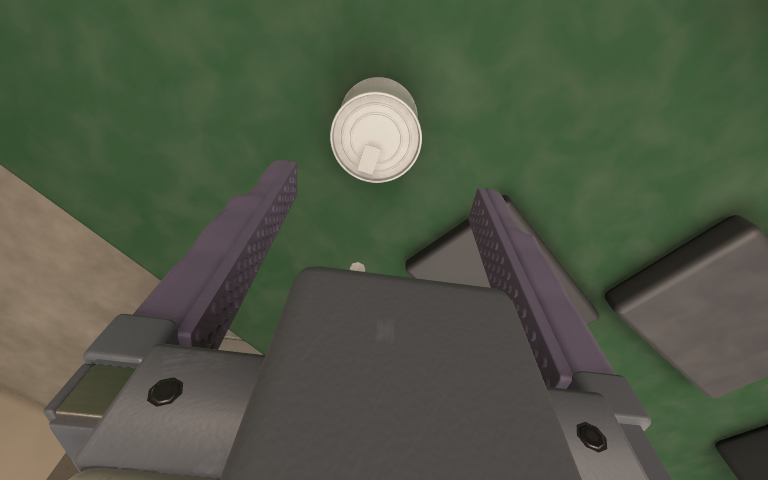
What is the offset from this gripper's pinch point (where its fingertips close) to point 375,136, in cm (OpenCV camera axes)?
(-0.8, -6.1, 12.6)

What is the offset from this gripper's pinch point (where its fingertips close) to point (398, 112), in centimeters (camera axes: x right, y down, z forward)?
(1.0, -7.7, 11.5)

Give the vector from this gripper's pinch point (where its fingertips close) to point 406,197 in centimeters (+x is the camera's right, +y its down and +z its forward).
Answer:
(2.3, -2.3, 22.3)

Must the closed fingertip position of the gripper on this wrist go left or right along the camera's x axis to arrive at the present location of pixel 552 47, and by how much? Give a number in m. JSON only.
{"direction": "right", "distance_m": 0.143}

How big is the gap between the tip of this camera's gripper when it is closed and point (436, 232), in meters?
0.254

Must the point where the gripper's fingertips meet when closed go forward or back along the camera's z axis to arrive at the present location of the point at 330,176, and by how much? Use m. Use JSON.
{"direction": "forward", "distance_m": 0.212}

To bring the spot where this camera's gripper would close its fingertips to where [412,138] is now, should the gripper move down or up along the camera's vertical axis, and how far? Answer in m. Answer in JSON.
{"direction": "up", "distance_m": 0.060}

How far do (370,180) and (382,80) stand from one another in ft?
0.291

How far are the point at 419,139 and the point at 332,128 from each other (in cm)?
7.0

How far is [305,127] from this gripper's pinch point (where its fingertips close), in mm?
218

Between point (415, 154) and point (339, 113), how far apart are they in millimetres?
69

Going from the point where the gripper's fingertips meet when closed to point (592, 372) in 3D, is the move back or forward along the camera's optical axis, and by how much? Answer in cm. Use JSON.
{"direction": "back", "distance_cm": 8.6}

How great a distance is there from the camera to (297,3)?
0.971ft

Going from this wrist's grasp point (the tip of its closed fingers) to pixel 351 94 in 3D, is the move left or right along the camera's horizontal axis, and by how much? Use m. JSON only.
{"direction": "left", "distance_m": 0.028}

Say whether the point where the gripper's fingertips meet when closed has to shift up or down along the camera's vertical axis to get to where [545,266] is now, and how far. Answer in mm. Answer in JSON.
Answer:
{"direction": "down", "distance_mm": 31}

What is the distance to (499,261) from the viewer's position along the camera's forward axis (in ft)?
0.409

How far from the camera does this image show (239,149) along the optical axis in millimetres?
365

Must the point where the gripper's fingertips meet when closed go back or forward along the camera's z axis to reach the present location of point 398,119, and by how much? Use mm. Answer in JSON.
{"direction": "forward", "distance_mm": 118}

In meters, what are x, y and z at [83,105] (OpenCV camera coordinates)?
(-0.285, -0.128, 0.345)

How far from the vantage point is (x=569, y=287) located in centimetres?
42.6
